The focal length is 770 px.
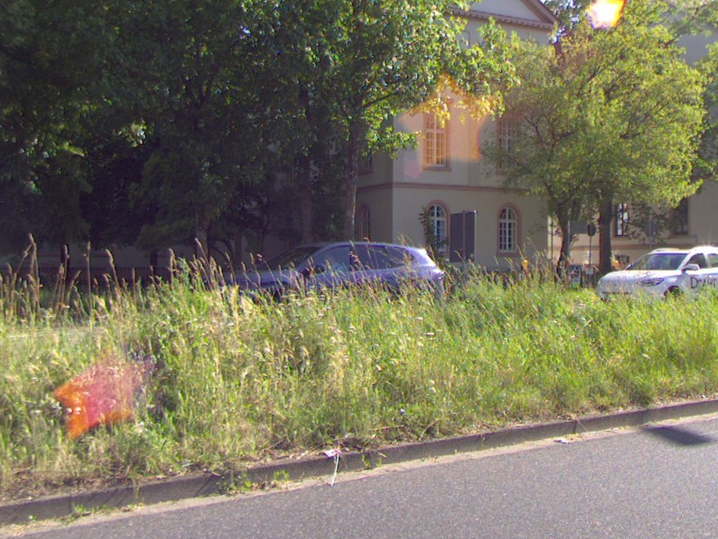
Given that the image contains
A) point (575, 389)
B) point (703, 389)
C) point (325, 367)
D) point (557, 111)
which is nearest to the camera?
point (325, 367)

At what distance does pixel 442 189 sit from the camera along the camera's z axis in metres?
35.8

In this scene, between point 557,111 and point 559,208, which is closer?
point 557,111

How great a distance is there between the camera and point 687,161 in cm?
4111

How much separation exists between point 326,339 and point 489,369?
4.66 feet

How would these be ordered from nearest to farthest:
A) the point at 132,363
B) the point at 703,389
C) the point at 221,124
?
1. the point at 132,363
2. the point at 703,389
3. the point at 221,124

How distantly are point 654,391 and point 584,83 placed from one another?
2900cm

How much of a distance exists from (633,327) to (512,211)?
2991cm

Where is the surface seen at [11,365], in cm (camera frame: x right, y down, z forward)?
(-235, 63, 512)

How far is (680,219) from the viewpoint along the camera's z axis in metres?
49.2

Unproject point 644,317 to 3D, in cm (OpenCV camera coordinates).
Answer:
(319, 51, 888)

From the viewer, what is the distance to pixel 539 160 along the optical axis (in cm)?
3109

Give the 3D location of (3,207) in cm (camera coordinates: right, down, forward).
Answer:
(-1207, -203, 2545)

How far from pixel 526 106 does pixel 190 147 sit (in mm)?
15915

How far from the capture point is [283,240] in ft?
151

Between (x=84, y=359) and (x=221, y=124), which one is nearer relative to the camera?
(x=84, y=359)

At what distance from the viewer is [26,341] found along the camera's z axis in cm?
559

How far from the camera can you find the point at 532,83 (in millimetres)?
30790

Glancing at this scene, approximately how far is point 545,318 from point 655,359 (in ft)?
3.85

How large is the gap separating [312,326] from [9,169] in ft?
67.8

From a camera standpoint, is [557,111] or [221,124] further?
[557,111]

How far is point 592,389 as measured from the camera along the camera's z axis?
22.9 feet

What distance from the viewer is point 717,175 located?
153 feet
